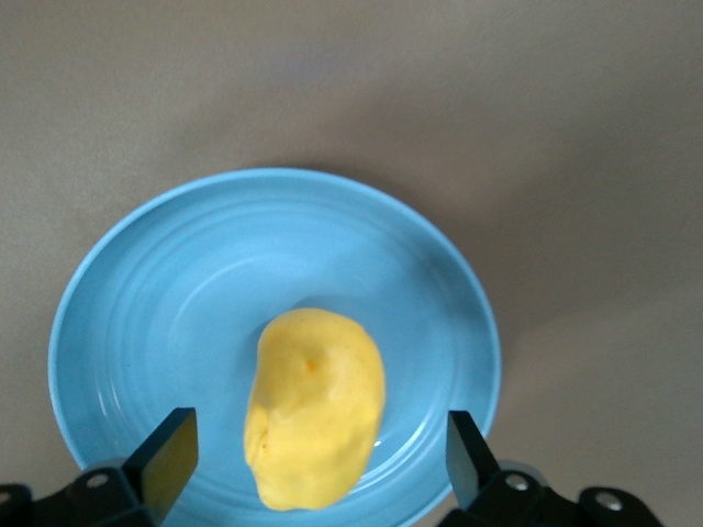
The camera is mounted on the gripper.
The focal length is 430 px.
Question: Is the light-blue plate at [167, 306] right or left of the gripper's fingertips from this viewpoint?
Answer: left

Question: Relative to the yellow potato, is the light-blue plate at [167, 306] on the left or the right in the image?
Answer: left

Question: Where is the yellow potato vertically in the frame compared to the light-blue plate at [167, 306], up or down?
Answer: down

